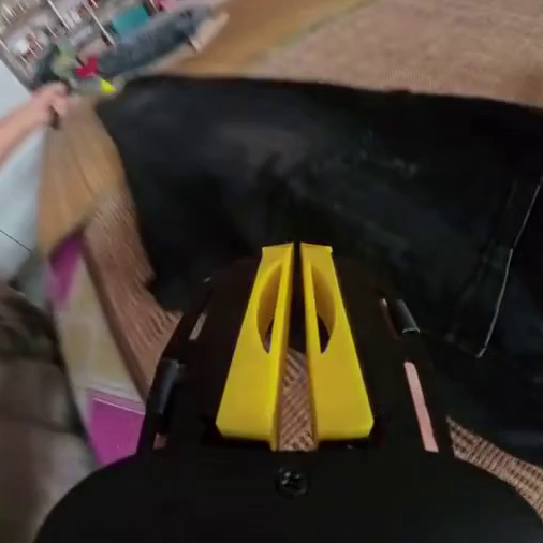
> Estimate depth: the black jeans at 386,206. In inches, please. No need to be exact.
About 16 inches.
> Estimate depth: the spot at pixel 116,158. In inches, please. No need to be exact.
About 34 inches.
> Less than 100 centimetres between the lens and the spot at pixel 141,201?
Yes.
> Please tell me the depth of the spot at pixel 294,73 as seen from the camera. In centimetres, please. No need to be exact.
About 71 centimetres.
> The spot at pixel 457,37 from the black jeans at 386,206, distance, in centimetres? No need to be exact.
About 64 centimetres.
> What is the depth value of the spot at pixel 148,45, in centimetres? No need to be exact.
About 100 centimetres.
